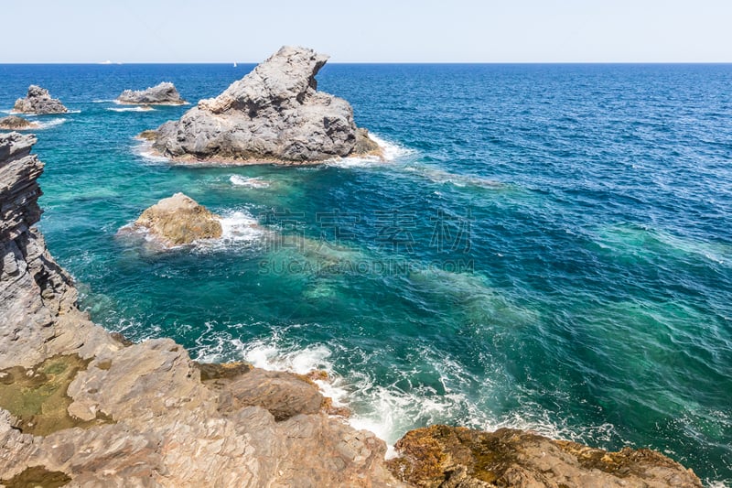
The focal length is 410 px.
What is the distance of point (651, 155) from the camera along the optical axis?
2881 inches

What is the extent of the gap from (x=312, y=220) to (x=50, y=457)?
120 feet

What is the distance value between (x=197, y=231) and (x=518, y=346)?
33467mm

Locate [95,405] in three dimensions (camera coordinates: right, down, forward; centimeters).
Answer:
(-1242, 739, 1889)

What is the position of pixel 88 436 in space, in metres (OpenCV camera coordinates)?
(-11.37, 7.87, 16.84)

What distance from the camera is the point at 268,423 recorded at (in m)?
18.8

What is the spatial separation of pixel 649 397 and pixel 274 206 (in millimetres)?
43227

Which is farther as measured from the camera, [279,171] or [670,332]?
[279,171]

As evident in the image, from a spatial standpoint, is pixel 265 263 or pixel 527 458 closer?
pixel 527 458

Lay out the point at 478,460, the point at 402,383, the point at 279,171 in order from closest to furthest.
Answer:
1. the point at 478,460
2. the point at 402,383
3. the point at 279,171

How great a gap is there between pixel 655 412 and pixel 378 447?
17.6 m

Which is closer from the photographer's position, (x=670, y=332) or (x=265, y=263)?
(x=670, y=332)

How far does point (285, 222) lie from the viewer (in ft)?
162

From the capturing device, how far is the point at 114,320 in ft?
103

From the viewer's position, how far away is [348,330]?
104 feet

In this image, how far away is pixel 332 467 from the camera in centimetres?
1770

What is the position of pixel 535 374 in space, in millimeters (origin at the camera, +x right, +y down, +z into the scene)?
(11378, 8771, 27578)

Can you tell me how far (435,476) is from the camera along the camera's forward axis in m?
18.8

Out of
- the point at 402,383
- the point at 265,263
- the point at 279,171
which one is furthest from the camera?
the point at 279,171

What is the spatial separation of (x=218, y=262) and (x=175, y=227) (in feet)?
24.4

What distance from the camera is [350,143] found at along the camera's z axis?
7456 centimetres

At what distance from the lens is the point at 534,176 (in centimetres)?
6525

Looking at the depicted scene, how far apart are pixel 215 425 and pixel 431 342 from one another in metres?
17.1
